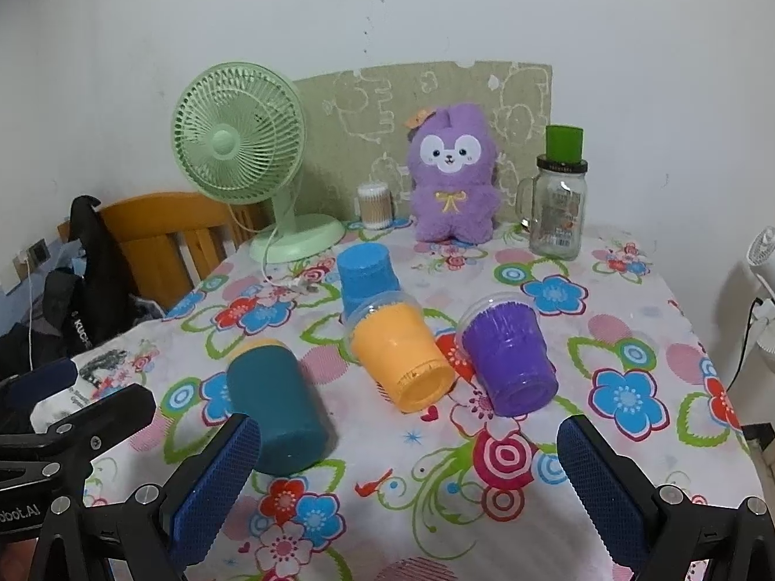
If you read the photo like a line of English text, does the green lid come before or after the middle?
after
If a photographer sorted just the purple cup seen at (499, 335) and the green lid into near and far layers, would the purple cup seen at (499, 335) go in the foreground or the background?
the foreground
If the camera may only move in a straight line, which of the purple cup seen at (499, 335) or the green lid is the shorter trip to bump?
the purple cup
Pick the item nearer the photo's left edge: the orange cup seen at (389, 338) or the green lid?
the orange cup
